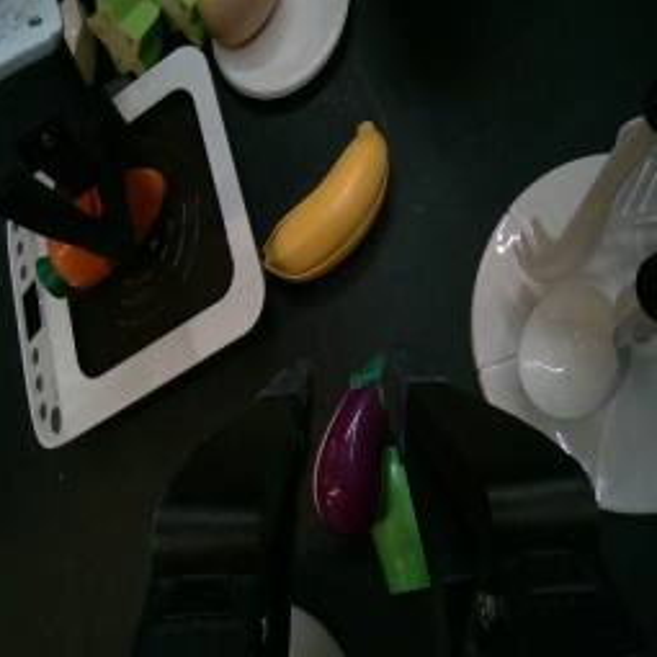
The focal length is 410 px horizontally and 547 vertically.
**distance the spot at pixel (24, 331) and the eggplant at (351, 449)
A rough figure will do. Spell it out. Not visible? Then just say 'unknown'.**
twenty-three centimetres

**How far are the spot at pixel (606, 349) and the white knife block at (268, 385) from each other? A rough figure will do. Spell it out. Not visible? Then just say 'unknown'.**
unknown

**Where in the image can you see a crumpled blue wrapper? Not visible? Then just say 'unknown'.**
unknown

